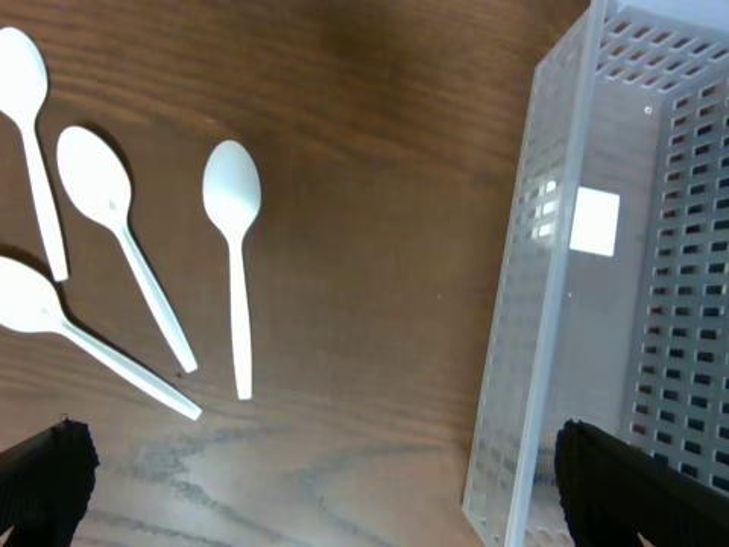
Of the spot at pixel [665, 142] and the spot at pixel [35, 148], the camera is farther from the spot at pixel [665, 142].
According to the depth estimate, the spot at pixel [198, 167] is 0.316 m from the camera.
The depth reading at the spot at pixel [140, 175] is 0.309 m.
